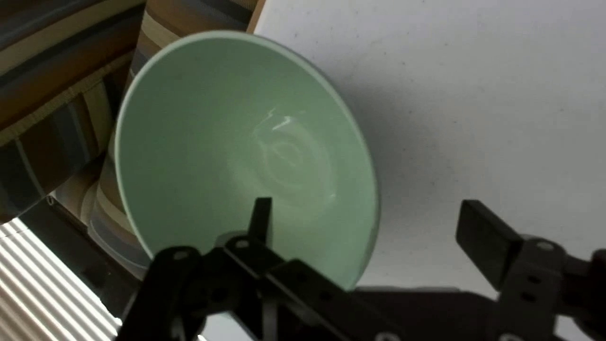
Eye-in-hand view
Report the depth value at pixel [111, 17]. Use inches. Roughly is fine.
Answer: Approximately 15 in.
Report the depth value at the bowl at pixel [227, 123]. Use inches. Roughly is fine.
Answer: Approximately 8 in.
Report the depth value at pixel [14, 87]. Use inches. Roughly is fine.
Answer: Approximately 13 in.
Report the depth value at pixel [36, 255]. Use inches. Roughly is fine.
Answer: Approximately 32 in.
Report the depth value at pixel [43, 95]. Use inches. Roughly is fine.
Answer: Approximately 13 in.
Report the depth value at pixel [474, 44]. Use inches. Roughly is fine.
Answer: Approximately 7 in.
